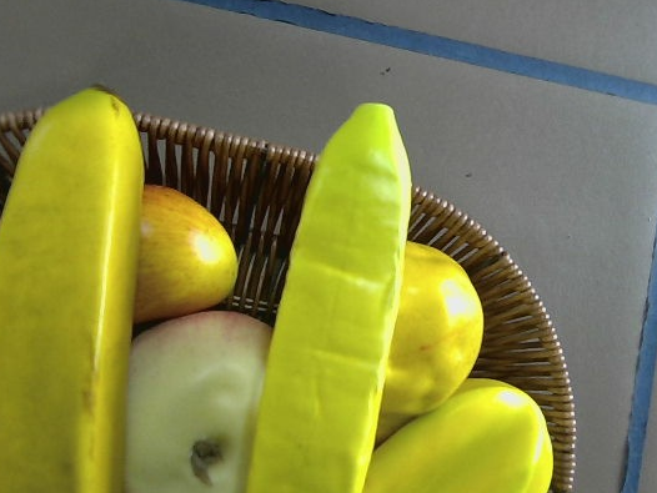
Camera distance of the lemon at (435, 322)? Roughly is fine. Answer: 0.20 m
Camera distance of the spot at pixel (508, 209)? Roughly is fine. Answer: 0.29 m
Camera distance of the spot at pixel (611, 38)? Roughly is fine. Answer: 0.30 m
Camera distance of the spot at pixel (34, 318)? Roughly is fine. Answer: 0.16 m
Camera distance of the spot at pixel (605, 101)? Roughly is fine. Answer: 0.29 m
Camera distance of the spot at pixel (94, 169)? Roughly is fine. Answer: 0.17 m
